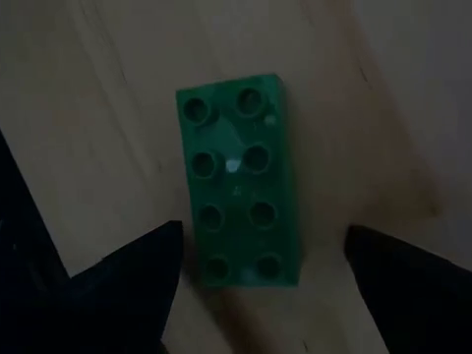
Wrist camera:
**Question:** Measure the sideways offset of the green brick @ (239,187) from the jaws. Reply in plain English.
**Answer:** From here, 0.4 inches to the left.

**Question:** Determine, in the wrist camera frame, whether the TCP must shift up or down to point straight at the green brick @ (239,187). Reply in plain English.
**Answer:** Camera frame says up.

